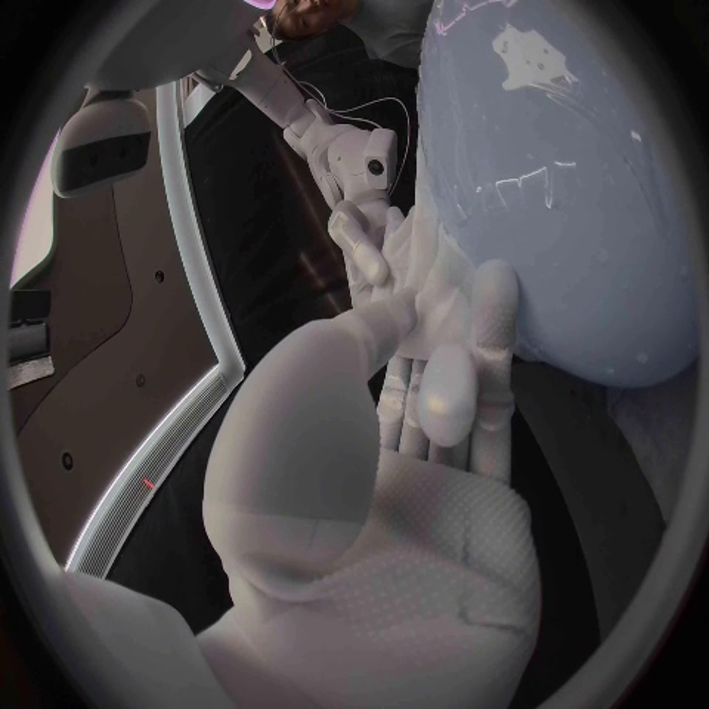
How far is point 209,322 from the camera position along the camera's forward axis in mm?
1204

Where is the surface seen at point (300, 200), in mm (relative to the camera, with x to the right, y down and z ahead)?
(-302, -668, 940)

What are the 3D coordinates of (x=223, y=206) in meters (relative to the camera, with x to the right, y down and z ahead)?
(-0.864, -0.776, 1.005)

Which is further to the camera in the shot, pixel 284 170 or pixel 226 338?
pixel 226 338

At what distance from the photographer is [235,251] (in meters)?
1.13

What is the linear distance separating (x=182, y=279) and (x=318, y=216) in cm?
94.7

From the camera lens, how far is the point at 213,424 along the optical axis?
1.19 meters

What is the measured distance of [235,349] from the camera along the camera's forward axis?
57.20 inches

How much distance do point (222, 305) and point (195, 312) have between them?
233mm

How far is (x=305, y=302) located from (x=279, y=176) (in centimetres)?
61.7

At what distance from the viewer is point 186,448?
3.389 ft

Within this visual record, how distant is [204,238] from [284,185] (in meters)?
0.72

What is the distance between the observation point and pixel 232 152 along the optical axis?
850 millimetres

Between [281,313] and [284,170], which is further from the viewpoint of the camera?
[281,313]

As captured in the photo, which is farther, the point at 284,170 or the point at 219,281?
the point at 219,281

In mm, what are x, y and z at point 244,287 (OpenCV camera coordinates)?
(-779, -377, 1242)

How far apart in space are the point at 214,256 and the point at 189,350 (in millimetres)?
564

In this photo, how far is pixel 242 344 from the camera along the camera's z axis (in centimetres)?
148.2

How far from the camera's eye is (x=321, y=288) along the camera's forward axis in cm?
115.0

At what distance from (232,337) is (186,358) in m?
0.41

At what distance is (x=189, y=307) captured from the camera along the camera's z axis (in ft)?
3.45
